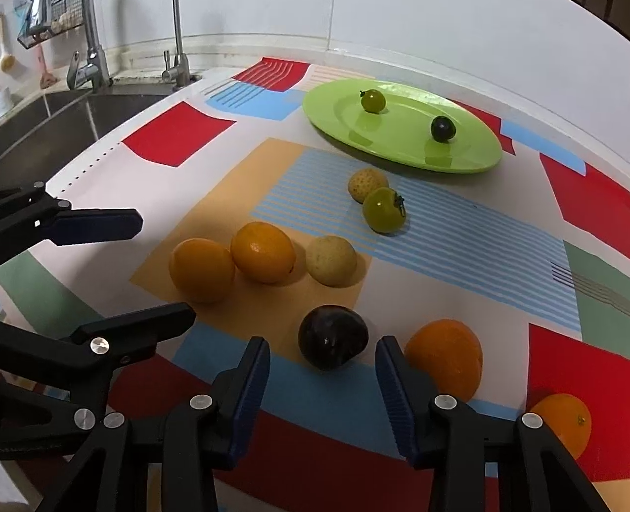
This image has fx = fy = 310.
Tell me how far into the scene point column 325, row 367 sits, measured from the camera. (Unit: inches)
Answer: 4.9 inches
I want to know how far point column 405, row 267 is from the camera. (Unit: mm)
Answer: 179 millimetres
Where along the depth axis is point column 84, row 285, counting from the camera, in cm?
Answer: 15.3 centimetres
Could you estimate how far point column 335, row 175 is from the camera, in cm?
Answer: 23.4 centimetres
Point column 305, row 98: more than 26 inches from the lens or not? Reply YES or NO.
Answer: NO
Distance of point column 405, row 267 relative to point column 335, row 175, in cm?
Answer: 9.8 centimetres
